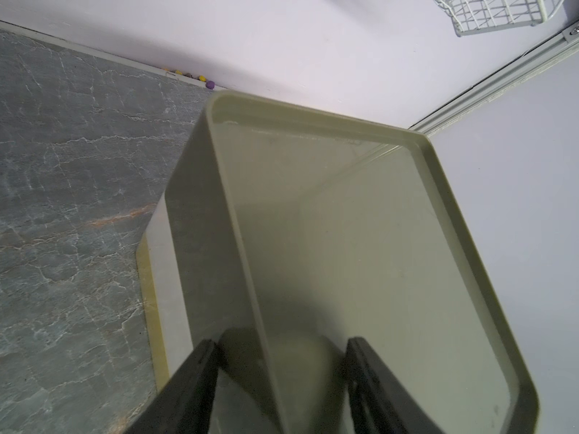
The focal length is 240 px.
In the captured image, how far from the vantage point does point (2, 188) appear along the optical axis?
19.3cm

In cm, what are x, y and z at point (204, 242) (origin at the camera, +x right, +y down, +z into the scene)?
(-3.3, 0.9, 9.1)

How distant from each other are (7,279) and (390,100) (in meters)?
0.692

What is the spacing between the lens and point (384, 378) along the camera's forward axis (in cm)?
7.3

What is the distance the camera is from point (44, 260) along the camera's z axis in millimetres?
197

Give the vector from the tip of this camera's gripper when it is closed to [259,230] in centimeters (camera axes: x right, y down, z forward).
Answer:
(-0.7, -4.4, 0.0)

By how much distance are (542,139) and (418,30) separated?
0.386 meters

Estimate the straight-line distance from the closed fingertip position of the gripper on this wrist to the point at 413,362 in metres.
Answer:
0.073

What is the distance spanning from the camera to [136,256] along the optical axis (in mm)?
239

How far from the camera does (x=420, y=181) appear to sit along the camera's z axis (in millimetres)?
190

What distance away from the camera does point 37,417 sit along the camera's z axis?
171mm

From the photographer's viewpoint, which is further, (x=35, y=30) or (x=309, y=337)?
(x=35, y=30)

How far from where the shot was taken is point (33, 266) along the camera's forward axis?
192 mm

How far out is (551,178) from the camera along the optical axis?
54.8cm

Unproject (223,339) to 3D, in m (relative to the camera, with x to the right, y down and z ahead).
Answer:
(-0.024, 0.040, 0.084)

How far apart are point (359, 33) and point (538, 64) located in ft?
1.475

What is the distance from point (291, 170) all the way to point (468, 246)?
0.528ft

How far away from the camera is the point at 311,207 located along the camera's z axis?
0.376 feet

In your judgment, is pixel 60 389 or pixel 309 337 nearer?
pixel 309 337

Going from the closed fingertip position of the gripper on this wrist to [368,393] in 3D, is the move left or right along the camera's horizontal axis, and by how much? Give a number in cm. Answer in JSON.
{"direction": "right", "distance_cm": 2.8}

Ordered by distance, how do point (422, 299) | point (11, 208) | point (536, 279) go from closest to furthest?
1. point (422, 299)
2. point (11, 208)
3. point (536, 279)

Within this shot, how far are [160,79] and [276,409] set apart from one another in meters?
0.377

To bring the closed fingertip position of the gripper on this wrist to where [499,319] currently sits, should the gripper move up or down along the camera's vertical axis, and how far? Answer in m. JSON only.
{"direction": "down", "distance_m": 0.020}

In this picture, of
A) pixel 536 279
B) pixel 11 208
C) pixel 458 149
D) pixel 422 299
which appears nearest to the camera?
pixel 422 299

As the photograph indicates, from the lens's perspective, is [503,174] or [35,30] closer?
[35,30]

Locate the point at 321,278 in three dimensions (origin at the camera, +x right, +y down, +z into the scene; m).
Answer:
(0.013, 0.025, 0.106)

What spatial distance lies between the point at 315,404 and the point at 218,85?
431mm
